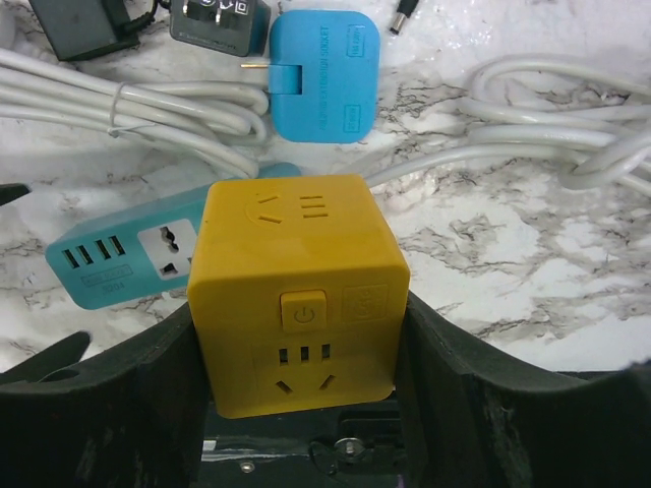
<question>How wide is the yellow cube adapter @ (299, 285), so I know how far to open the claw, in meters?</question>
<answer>Roughly 0.058 m.</answer>
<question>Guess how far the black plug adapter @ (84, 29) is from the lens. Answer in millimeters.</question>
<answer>Roughly 189 mm.</answer>
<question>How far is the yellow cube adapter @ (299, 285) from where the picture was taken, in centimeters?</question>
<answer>Roughly 10.4 cm.</answer>
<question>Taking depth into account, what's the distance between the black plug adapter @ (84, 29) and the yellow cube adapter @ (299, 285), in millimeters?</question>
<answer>Roughly 180 mm.</answer>
